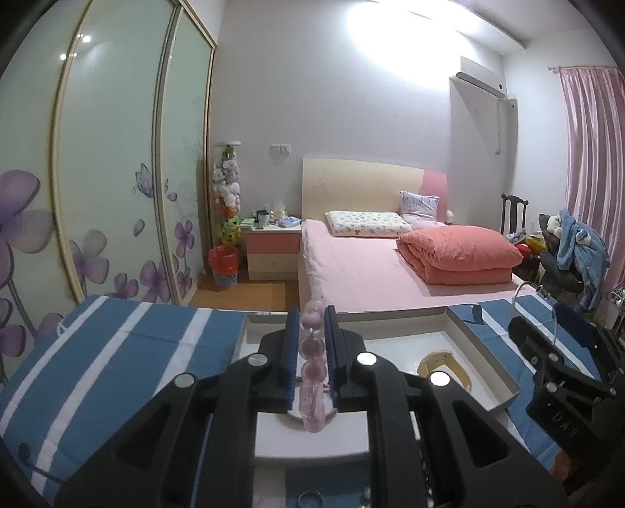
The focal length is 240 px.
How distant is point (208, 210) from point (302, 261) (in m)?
1.086

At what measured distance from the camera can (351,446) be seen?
6.89 inches

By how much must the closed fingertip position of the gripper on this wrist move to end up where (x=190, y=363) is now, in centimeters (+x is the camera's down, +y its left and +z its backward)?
(10.8, 16.1, -13.4)

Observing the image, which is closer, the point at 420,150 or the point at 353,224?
the point at 353,224

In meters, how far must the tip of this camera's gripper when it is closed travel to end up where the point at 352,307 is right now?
0.873

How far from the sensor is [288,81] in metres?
1.769

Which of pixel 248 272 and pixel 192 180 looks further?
pixel 248 272

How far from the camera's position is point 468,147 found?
6.779 ft

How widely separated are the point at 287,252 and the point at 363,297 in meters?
1.021

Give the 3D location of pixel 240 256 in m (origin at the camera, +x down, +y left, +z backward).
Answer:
(0.011, 0.632, -2.059)

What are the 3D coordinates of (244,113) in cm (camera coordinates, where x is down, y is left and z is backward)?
(-128.0, 61.4, -184.6)

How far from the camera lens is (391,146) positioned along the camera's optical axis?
2041mm

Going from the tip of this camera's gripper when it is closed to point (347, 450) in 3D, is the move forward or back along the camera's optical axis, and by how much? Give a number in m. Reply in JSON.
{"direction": "forward", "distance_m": 0.040}

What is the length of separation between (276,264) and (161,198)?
1061 mm

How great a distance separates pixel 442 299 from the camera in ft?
3.342

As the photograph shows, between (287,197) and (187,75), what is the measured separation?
1413 millimetres

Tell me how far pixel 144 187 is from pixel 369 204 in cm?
181.4

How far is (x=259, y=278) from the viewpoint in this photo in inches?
79.40

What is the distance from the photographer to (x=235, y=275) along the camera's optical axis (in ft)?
6.308

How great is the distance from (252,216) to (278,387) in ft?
7.123

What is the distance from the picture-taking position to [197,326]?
33.9 cm

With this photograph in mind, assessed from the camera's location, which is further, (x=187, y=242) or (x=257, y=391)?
(x=187, y=242)

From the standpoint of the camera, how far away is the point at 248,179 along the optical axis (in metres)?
2.057

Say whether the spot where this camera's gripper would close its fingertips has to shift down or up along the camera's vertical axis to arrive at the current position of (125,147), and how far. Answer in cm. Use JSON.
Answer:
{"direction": "up", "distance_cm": 56.5}

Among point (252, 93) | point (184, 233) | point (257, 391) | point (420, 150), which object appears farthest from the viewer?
point (420, 150)

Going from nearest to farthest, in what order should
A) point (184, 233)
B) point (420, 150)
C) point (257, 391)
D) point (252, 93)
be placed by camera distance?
point (257, 391)
point (184, 233)
point (252, 93)
point (420, 150)

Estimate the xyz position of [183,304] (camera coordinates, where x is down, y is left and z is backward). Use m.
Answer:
(0.366, 0.945, -1.553)
